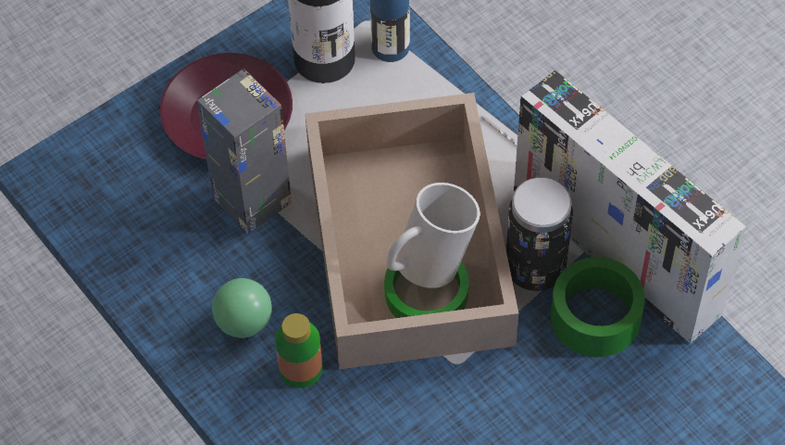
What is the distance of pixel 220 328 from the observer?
2.144m

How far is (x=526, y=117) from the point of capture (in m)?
2.130

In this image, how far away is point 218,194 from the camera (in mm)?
2241

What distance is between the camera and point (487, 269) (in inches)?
87.04

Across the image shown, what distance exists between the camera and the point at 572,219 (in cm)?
219.6

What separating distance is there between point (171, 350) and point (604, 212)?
50.9cm

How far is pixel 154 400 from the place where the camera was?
9.860 feet

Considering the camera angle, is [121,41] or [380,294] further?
[121,41]

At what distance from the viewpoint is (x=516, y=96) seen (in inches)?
130.16

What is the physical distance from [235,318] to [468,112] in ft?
1.216

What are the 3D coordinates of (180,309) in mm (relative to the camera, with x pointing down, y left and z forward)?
(99, 241, 2192)

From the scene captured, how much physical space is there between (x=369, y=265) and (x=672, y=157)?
3.761 feet

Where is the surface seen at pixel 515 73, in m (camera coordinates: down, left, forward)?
(-0.258, -0.213, 3.332)

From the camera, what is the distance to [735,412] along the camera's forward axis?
2.114 metres

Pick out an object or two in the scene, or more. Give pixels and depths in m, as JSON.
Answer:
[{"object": "bottle", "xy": [298, 351], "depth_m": 2.074}, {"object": "box", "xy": [630, 204], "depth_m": 2.065}]

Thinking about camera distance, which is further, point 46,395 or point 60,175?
point 46,395

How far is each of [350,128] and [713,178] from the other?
3.676 feet

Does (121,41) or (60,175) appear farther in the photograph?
(121,41)
